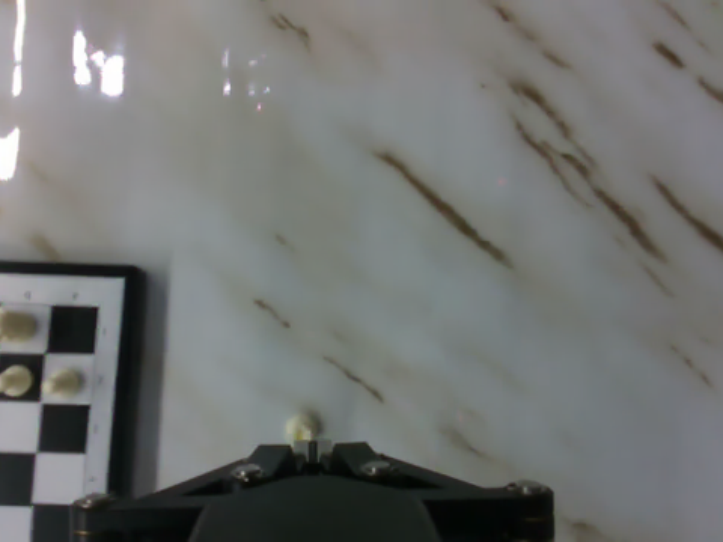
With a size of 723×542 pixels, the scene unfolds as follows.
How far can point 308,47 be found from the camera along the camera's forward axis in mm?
350

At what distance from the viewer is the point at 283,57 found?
1.144 feet

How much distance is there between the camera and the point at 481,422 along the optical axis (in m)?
0.34

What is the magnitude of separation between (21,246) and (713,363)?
0.35m

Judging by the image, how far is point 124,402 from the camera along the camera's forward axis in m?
0.32

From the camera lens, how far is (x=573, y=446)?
1.123 feet

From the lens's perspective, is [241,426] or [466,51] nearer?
[241,426]

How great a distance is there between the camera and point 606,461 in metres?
0.34

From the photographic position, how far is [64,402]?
0.31 meters

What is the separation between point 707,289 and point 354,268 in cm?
17.8

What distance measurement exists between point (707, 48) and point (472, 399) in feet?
0.72

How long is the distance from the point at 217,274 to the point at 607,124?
21.4 centimetres

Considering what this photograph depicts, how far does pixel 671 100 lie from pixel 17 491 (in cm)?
37.3

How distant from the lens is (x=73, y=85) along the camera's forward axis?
34.0 cm

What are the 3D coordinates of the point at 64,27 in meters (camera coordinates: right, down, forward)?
(-0.153, -0.125, 0.342)

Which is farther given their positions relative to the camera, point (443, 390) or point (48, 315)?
point (443, 390)

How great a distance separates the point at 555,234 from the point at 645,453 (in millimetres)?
116

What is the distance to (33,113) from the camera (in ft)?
1.11

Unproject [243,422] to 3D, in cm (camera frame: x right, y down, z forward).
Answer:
(-5.8, 7.4, 33.1)

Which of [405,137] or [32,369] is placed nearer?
[32,369]

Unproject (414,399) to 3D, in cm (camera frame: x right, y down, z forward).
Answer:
(2.6, 6.4, 33.9)
